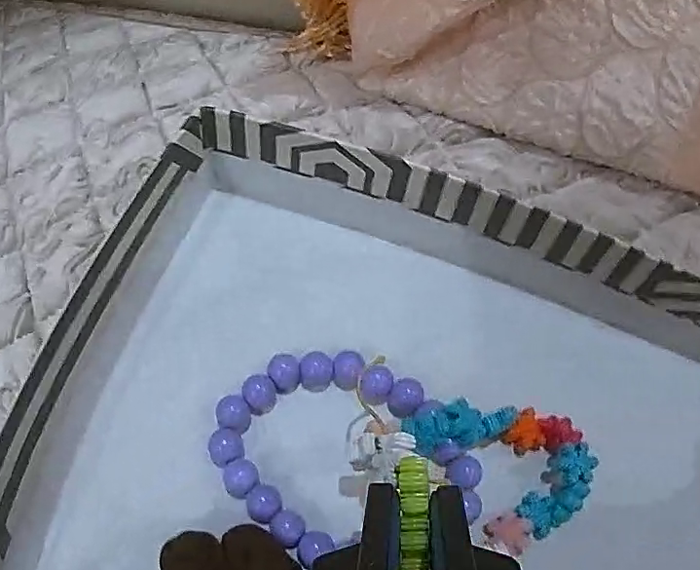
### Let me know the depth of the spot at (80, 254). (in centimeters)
19.1

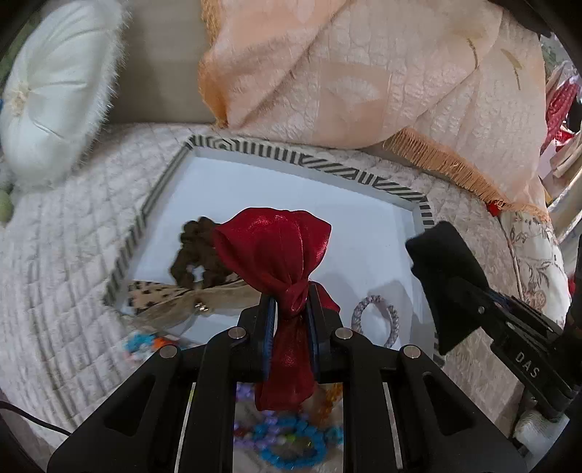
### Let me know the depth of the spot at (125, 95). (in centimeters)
28.1

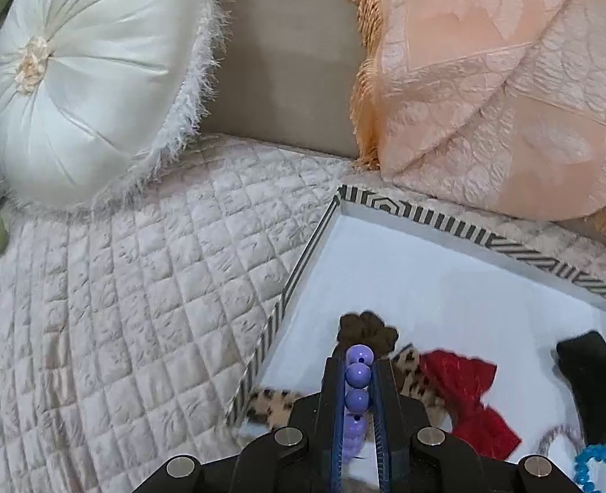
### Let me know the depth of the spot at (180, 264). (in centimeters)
31.3

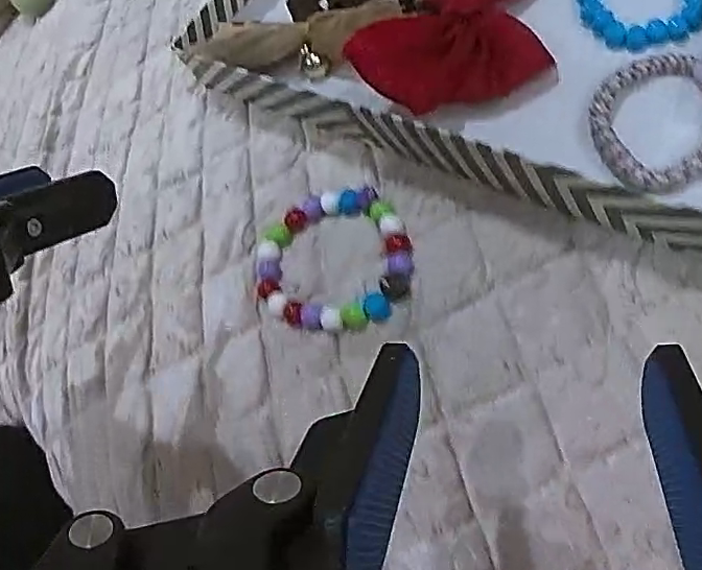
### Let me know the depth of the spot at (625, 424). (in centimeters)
18.0

